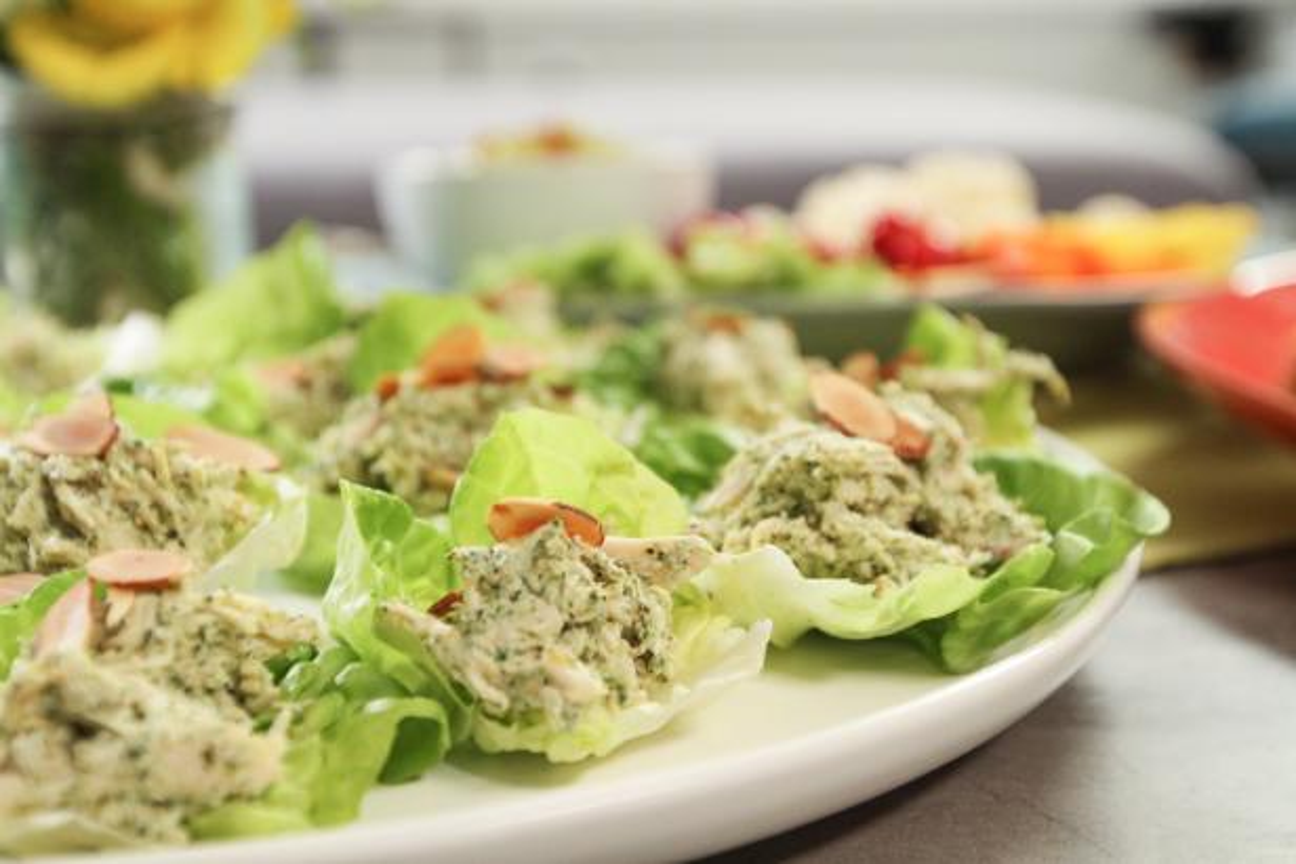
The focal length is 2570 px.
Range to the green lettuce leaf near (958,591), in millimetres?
461 millimetres
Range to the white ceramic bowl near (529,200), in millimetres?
924 millimetres
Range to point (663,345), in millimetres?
668 millimetres
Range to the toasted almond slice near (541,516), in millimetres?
447 millimetres
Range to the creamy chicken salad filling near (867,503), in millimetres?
490 millimetres
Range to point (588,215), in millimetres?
931 millimetres
